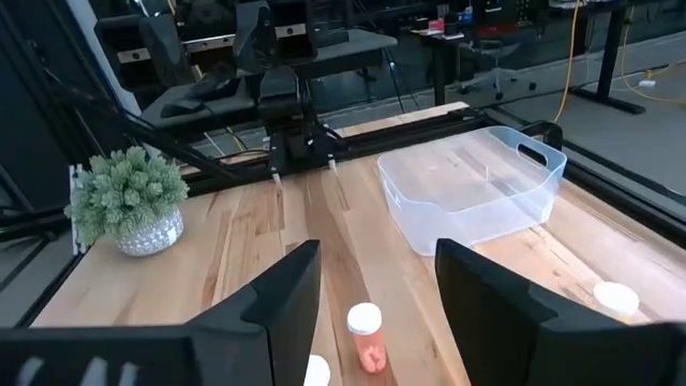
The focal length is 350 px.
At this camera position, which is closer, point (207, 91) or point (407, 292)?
point (407, 292)

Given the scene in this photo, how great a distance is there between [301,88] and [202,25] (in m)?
0.351

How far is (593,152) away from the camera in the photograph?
7.084 feet

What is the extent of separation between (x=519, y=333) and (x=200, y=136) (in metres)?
0.999

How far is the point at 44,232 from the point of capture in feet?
2.005

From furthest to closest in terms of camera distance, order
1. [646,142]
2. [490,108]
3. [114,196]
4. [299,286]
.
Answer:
[490,108]
[646,142]
[114,196]
[299,286]

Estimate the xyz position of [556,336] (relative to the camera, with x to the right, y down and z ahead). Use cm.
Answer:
(3.1, 2.2, 5.3)

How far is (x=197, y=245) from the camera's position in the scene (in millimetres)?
496

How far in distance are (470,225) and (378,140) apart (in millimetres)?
330

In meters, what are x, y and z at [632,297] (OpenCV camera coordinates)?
(0.198, 0.074, 0.242)

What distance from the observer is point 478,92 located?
11.491ft

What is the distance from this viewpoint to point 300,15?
311 millimetres

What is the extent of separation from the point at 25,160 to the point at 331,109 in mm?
2392

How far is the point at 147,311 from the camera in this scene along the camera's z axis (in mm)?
394

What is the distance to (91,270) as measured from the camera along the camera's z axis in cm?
48.2

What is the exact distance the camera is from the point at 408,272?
1.251 feet

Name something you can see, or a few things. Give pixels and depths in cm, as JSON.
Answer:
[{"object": "reddish bottle", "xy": [366, 338], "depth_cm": 24.9}]

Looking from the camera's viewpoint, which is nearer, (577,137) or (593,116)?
(577,137)
